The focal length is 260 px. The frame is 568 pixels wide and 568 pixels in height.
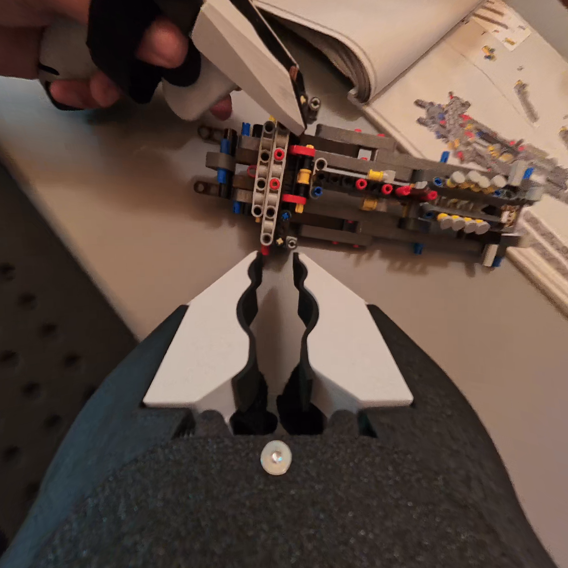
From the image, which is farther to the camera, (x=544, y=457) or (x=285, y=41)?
(x=285, y=41)

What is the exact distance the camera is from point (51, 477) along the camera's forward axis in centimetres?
5.0

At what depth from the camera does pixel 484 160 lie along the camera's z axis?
21.3 centimetres

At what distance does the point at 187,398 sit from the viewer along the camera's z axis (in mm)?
64

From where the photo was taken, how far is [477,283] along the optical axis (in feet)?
0.651

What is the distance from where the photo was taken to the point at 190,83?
12.9cm

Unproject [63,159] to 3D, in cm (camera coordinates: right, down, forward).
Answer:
(-15.4, -8.7, 17.5)

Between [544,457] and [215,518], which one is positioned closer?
[215,518]

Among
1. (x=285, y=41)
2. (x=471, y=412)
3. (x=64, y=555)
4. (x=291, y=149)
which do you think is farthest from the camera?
(x=285, y=41)

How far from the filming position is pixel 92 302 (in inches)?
6.01

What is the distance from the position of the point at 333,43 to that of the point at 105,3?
0.155 m

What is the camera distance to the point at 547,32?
0.811 feet

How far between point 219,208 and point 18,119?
153 mm

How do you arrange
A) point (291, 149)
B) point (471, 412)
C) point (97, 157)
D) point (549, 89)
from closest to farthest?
1. point (471, 412)
2. point (291, 149)
3. point (97, 157)
4. point (549, 89)

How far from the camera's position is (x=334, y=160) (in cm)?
15.6

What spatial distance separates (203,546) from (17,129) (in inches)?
10.43

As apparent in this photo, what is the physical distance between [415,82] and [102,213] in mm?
269

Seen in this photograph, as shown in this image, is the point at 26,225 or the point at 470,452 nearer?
the point at 470,452

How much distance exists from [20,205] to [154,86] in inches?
4.41

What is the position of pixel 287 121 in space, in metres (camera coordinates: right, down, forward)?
(0.002, -0.086, 0.134)

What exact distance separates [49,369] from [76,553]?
13.8 centimetres

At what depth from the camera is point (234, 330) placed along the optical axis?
0.275 feet

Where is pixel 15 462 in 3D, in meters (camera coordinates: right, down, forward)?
(-0.137, 0.091, 0.130)
